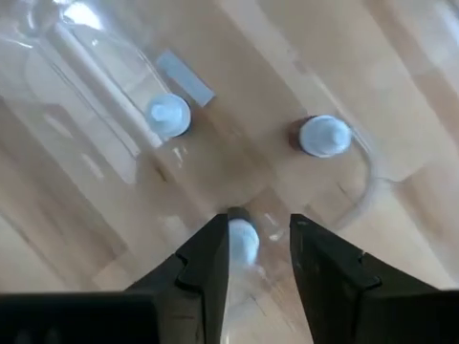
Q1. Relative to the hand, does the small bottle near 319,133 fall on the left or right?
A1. Right.

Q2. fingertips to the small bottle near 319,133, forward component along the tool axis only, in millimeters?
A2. Roughly 26 millimeters.

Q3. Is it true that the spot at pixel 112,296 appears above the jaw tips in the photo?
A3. No.

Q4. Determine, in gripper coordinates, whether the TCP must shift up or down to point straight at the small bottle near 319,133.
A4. Up.

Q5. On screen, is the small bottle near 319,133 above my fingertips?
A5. Yes.

